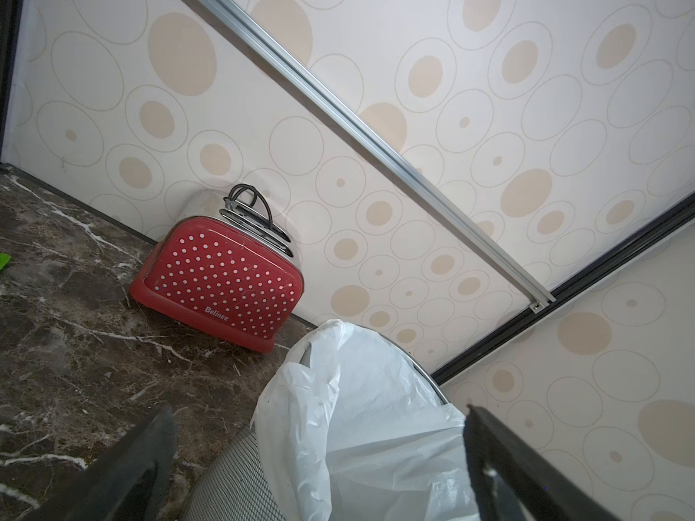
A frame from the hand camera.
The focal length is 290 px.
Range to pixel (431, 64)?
Around 514 mm.
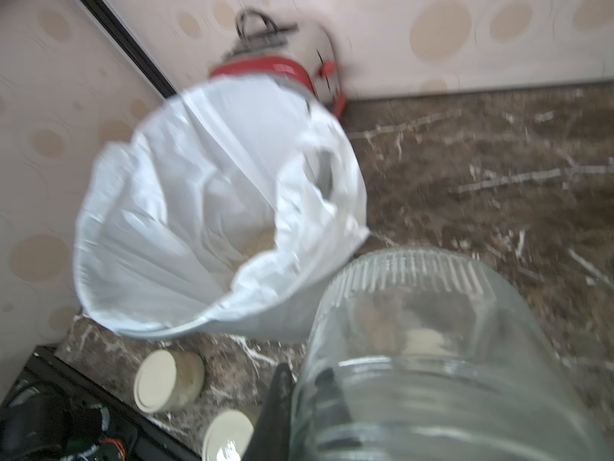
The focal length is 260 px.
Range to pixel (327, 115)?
Around 202 mm.
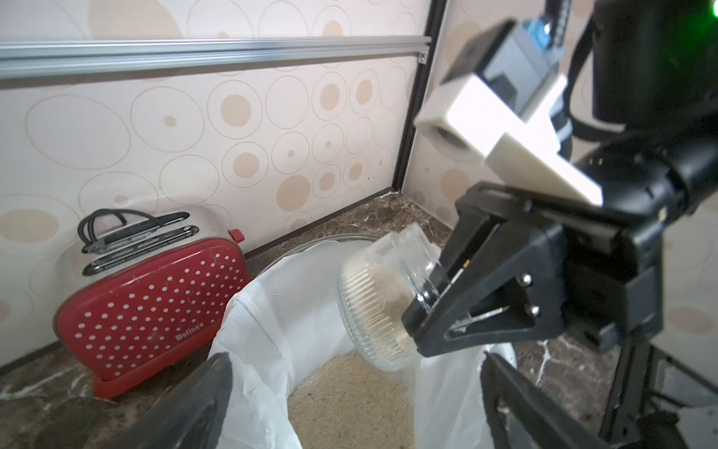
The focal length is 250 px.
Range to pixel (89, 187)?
Around 405 mm.
